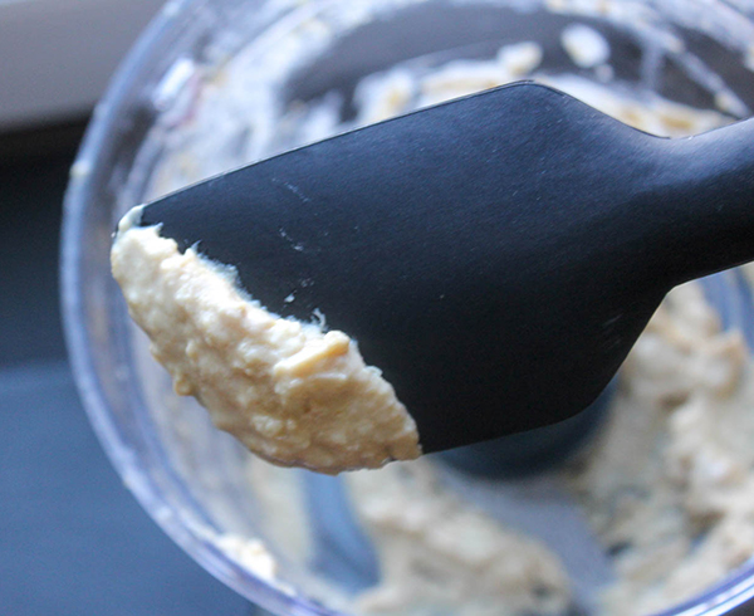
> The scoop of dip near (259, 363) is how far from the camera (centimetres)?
17.7
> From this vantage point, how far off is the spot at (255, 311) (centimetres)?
17.8
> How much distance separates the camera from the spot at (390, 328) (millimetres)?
179
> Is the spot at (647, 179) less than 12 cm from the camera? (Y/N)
N.
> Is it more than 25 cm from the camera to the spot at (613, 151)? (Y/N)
N.
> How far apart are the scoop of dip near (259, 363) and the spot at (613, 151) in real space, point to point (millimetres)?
62
